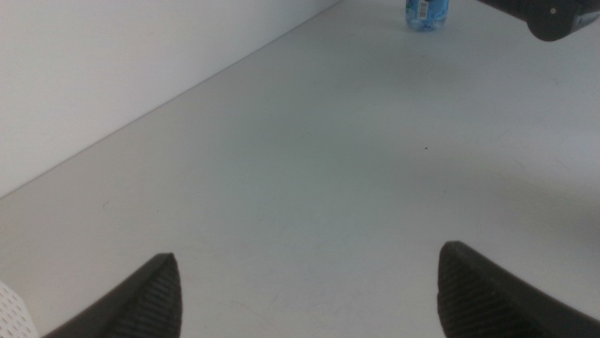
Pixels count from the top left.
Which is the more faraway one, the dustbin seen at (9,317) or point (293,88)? Point (293,88)
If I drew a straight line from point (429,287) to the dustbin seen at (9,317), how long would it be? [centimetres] 41.8 cm
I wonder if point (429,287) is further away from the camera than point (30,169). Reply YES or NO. NO
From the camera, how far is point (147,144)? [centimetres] 61.2 cm
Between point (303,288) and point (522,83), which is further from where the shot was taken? Point (522,83)
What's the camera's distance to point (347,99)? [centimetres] 60.9 cm
